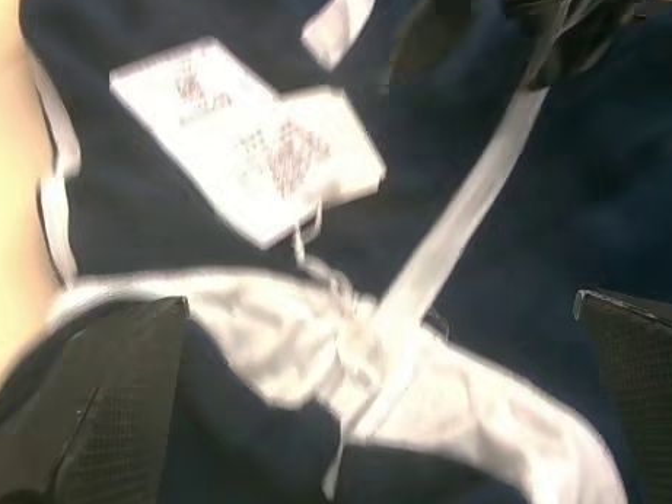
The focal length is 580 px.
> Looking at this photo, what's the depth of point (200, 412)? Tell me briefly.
The depth of point (200, 412) is 6.4 in.
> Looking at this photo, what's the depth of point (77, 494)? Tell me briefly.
The depth of point (77, 494) is 2.3 in.
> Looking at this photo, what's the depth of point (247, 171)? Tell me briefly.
The depth of point (247, 171) is 9.4 in.
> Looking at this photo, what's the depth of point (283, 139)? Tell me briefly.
The depth of point (283, 139) is 9.9 in.
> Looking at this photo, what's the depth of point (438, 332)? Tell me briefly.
The depth of point (438, 332) is 7.6 in.
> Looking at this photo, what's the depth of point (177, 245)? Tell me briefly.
The depth of point (177, 245) is 8.2 in.
